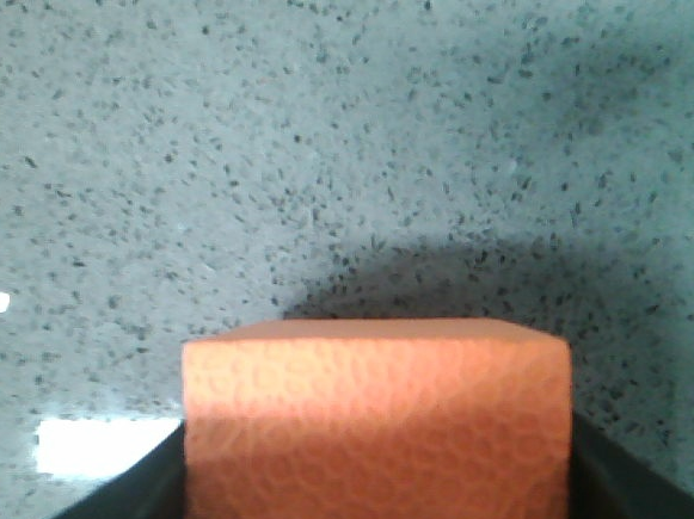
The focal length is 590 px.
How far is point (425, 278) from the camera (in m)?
0.16
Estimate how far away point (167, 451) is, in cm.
9.1
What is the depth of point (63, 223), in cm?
16.0
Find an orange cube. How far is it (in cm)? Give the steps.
Location: (375, 442)
Endpoints: (185, 446), (570, 446)
Size in the image = 570 - 185 = 385 px
Physical size ≈ 5.9 cm
Depth = focal length * physical size / size in the image = 590 * 5.9 / 385 = 9.0 cm
